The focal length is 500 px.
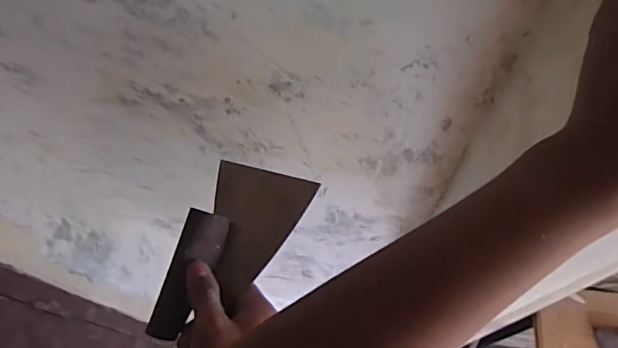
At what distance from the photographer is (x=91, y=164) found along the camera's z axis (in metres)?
0.885

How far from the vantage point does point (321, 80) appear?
56.7 centimetres

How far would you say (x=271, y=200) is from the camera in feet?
1.322

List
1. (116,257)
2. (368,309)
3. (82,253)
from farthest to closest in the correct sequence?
(116,257)
(82,253)
(368,309)

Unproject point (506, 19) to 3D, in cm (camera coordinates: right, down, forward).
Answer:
(18.1, -14.1, 45.2)

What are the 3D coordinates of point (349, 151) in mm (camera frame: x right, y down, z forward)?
(58, -33, 724)

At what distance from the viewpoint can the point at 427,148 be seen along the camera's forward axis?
69.0 cm

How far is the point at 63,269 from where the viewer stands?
3.018ft

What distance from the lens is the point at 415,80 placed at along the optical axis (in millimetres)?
552

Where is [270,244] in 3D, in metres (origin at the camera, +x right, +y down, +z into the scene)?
(-0.030, 0.056, 0.398)

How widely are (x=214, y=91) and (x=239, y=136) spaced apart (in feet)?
0.375

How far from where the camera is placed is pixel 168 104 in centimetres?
65.6

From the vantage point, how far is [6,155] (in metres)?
0.750

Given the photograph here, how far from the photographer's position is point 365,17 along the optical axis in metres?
0.467

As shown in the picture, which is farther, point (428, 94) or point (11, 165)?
point (11, 165)

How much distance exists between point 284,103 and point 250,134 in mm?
106

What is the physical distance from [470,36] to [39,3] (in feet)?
1.407

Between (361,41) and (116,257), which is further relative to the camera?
(116,257)

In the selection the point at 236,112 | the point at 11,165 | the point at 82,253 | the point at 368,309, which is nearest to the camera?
the point at 368,309

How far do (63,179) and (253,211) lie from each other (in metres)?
0.604

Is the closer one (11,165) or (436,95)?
(436,95)

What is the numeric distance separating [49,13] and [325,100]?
309 mm

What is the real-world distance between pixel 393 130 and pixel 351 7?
23.6 cm
